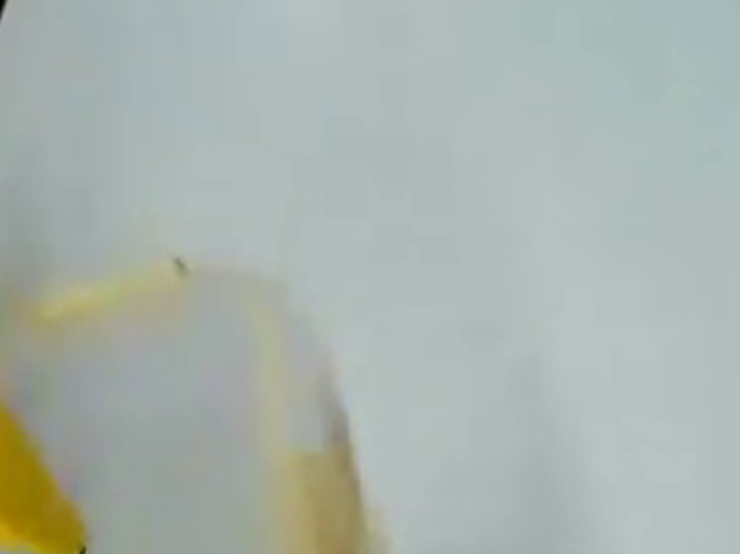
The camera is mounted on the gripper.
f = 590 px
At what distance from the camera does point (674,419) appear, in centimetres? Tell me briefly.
That's 17.5 cm.
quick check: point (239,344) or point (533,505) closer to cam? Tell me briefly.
I'd say point (533,505).
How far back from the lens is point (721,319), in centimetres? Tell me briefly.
Point (721,319) sits about 18.7 cm away.
